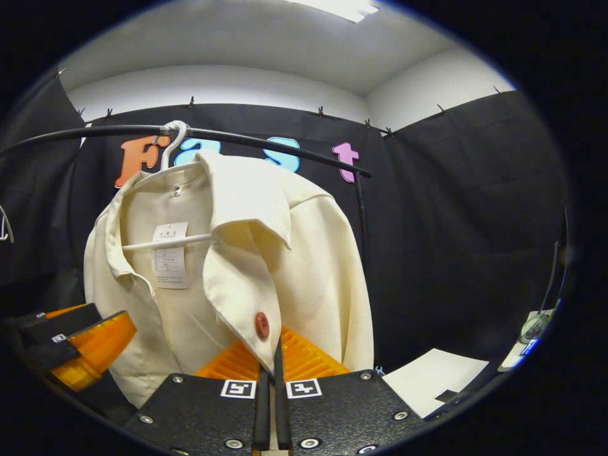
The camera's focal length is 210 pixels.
What is the distance between the rail at (265, 144) and the spot at (277, 91), measured point to point in cm? Digits only.
Answer: 170.9
which is nearer, the rail at (265, 144) or the spot at (429, 206)
Answer: rail at (265, 144)
Looking at this photo, is the spot at (161, 190) farther from the camera than the spot at (418, 322)? Reply YES or NO.
Answer: NO
The spot at (277, 91) — depth in cm? Digits only.
Answer: 146.8
Estimate depth: the spot at (349, 92). (in cm) Digits only.
Answer: 188.6
